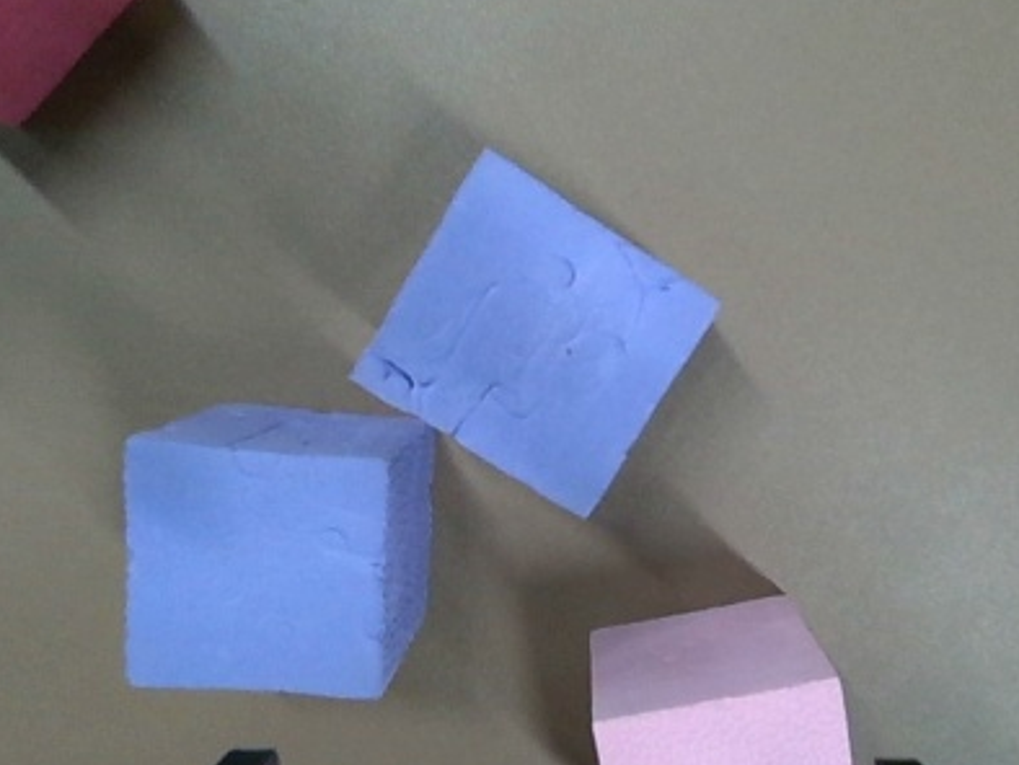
The width of the purple block at pixel x=536, y=337 is 2.4 in.
A string stretched from the pink block at pixel x=720, y=724 to the purple block at pixel x=536, y=337 would measure 3.9 in.
Looking through the camera, the purple block at pixel x=536, y=337 is about 8.7 in away.
The pink block at pixel x=720, y=724 is at a depth of 9.3 in.
